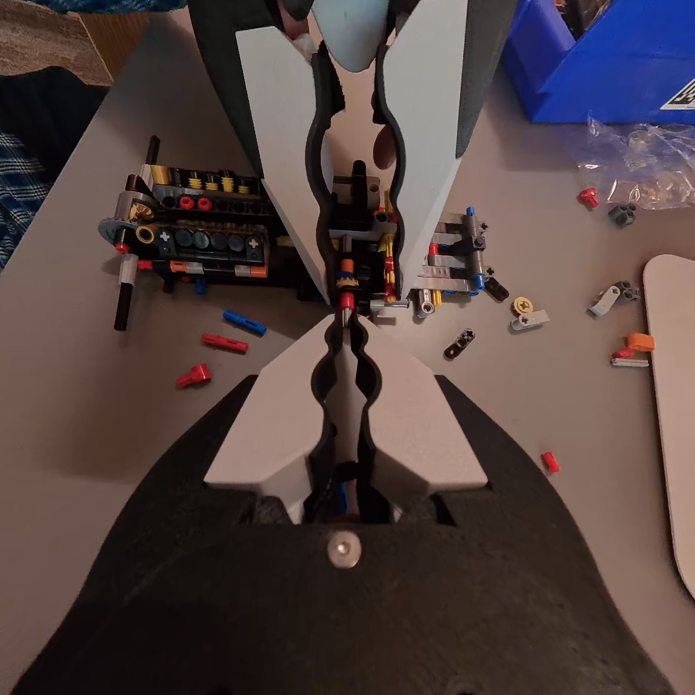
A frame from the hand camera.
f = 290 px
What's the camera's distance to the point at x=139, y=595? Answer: about 4.4 centimetres
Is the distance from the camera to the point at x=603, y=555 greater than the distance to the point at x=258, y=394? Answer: yes
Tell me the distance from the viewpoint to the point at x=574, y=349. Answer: about 18.7 centimetres
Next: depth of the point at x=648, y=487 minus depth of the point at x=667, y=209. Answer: about -7.3 centimetres
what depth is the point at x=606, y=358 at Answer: about 18.8 centimetres
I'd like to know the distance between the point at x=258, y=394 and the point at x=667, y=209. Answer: about 34.9 centimetres
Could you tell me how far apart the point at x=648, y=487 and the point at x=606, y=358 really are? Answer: about 7.6 centimetres
